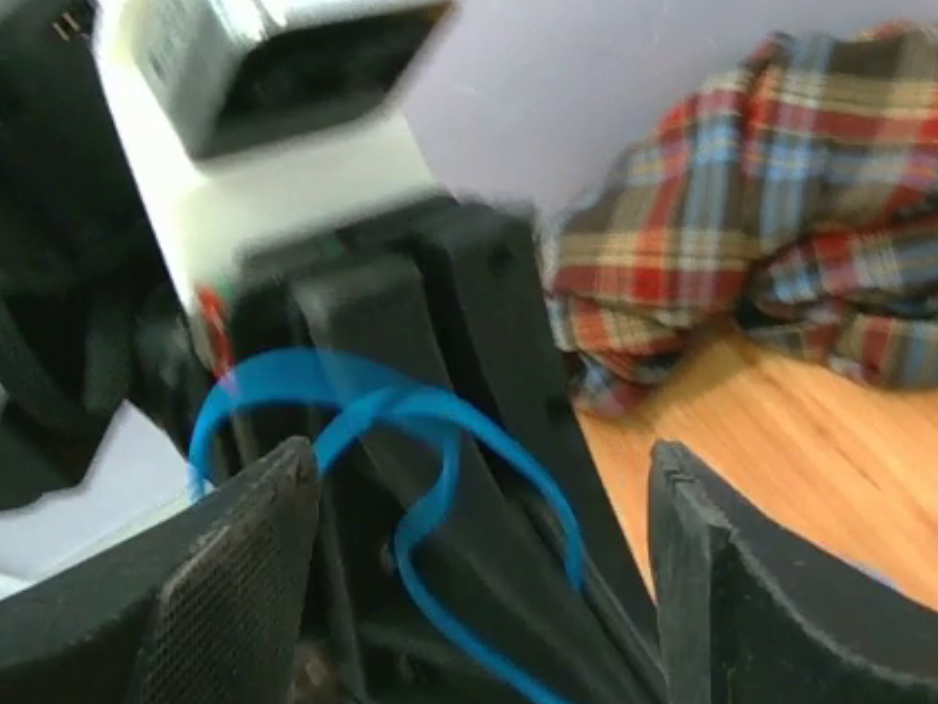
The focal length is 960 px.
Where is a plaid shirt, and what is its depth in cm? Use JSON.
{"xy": [792, 217], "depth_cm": 56.1}
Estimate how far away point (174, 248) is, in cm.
17.5
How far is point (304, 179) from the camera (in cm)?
18.4
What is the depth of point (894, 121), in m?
0.569
